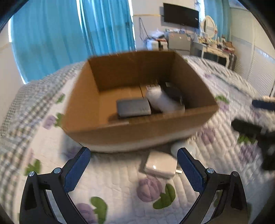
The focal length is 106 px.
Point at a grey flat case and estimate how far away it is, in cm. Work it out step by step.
Pixel: (133, 108)
Endpoints: (117, 109), (149, 105)
Apparent size = sqrt((149 - 117)^2 + (109 - 105)^2) = 32 px
True size ≈ 6.2 cm
Distance = focal length * true size / apparent size = 106 * 6.2 / 32 = 20.5 cm
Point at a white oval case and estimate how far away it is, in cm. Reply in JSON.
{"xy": [191, 149], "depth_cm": 15.6}
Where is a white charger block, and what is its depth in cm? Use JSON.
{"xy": [160, 164], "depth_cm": 14.5}
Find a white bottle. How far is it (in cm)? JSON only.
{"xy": [163, 101], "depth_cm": 18.0}
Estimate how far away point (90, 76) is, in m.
0.204
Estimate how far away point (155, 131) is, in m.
0.123
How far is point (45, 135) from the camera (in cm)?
15.8
